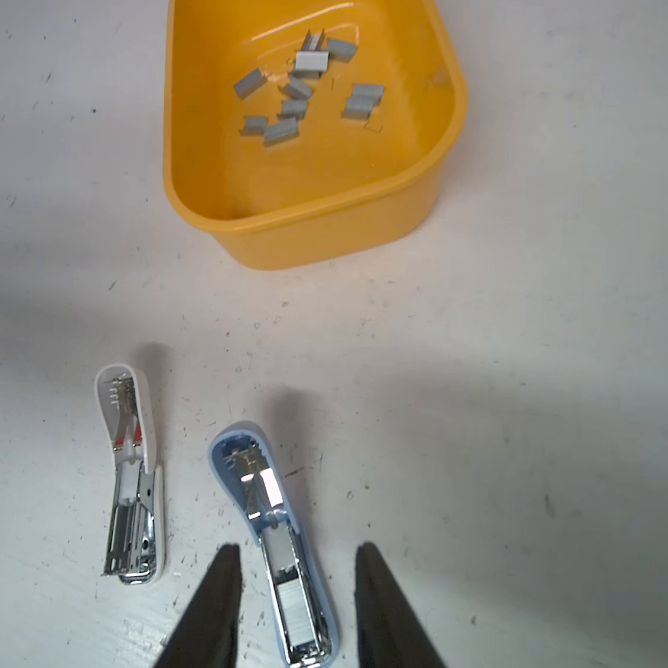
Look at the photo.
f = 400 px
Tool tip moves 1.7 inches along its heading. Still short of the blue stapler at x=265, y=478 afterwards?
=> Yes
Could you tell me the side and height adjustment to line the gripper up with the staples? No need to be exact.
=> Right by 0 inches, up by 4 inches
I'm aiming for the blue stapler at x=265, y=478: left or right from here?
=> Left
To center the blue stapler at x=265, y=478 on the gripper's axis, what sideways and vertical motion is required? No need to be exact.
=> Left by 1 inch, down by 2 inches
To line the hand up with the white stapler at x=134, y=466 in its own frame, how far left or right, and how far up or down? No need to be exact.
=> Left by 4 inches, down by 3 inches
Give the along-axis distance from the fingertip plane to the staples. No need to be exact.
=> About 11 inches
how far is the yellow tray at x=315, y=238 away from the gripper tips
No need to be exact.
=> About 6 inches
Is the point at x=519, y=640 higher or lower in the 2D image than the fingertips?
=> Lower
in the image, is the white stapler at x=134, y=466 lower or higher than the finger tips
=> Higher
